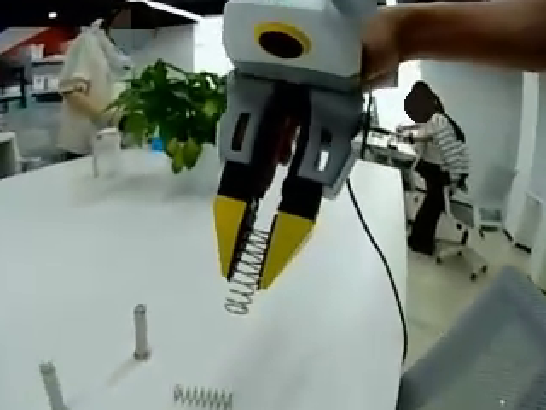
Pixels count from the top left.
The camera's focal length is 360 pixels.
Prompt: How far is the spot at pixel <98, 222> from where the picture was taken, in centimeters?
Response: 63.9 centimeters.

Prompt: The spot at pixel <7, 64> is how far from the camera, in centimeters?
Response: 306.7 centimeters.

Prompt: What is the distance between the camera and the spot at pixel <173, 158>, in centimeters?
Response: 82.3 centimeters.

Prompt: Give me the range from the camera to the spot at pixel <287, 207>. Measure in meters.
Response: 0.207 meters.

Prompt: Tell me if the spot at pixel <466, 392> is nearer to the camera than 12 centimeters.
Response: No.

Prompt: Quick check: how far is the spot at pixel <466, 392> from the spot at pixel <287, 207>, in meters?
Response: 0.254 meters.

